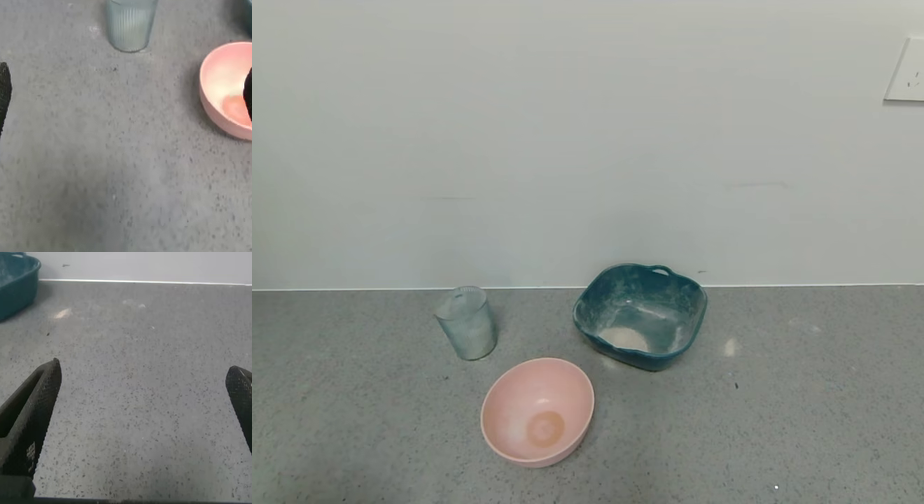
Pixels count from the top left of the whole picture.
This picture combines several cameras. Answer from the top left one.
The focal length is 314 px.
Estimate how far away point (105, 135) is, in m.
0.452
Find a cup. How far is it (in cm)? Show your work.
Location: (131, 11)
Endpoints: (106, 12), (154, 12)
Apparent span = 154 - 106 = 48 px
True span ≈ 7.5 cm
Depth = focal length × true span / apparent span = 314 × 7.5 / 48 = 49.1 cm
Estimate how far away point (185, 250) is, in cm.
36.0
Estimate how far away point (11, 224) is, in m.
0.383
